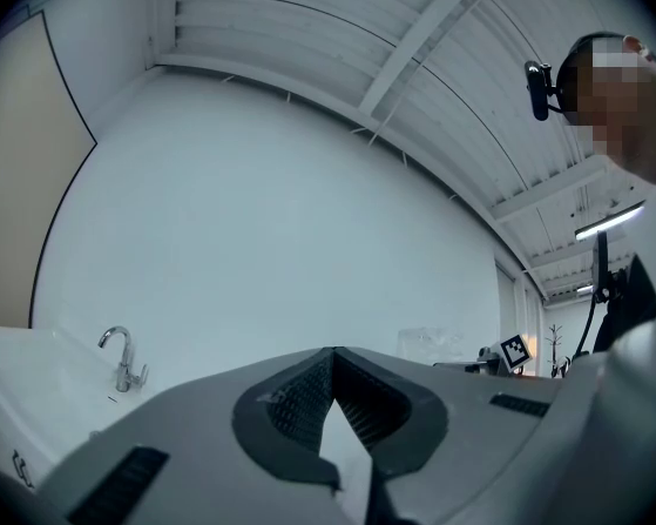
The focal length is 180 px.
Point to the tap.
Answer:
(124, 361)

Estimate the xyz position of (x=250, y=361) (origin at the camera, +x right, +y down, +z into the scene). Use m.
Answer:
(-0.302, 0.382, 0.609)

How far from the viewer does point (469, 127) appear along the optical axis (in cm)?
104.4

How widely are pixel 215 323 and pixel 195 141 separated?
0.977 m

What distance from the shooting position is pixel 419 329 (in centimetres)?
57.0

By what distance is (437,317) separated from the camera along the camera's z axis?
1.031 m

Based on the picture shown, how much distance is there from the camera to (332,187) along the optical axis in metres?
1.010

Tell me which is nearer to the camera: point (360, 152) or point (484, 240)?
point (360, 152)

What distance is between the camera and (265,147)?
916 millimetres

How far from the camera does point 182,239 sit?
630 millimetres

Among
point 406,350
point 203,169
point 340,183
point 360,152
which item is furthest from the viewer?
point 360,152

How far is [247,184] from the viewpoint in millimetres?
808

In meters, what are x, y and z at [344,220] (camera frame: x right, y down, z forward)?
(0.091, -0.235, 0.968)

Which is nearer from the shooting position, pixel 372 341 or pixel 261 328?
pixel 261 328

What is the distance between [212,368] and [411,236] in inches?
51.63

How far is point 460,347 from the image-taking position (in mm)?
499

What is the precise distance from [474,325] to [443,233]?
0.846m

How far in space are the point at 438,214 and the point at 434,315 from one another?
0.907 m
